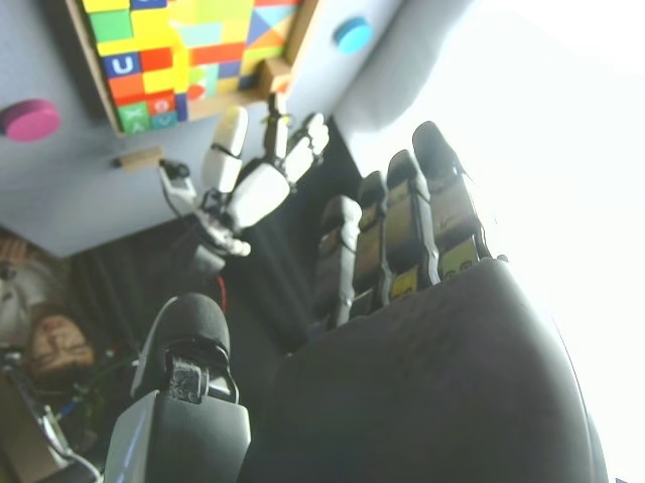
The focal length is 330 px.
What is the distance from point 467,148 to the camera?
1.876ft

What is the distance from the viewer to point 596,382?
41.7cm

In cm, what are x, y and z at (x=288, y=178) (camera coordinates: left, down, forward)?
(6.6, -9.3, 39.1)

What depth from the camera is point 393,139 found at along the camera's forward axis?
2.239 ft

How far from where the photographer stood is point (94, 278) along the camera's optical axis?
2.937 ft

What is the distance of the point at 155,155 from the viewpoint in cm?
48.4

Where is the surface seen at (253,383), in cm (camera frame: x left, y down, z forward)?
(24.0, 33.3, 86.9)

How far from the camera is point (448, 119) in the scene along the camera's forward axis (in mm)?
585

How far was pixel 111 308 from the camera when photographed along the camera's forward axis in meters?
0.885

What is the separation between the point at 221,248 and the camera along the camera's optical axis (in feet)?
1.225

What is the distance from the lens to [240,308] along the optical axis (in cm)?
94.2
